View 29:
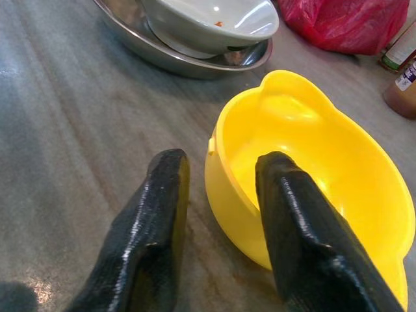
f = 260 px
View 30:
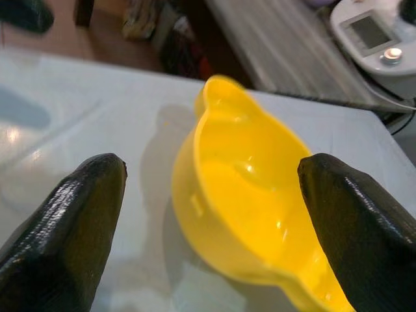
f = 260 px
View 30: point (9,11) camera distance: 119 millimetres
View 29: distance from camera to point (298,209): 64 millimetres
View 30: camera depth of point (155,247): 150 millimetres
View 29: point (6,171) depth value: 135 millimetres
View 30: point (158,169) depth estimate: 180 millimetres
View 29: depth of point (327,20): 351 millimetres
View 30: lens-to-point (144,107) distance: 203 millimetres
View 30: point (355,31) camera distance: 634 millimetres
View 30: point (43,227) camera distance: 58 millimetres
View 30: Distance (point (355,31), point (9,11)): 716 millimetres
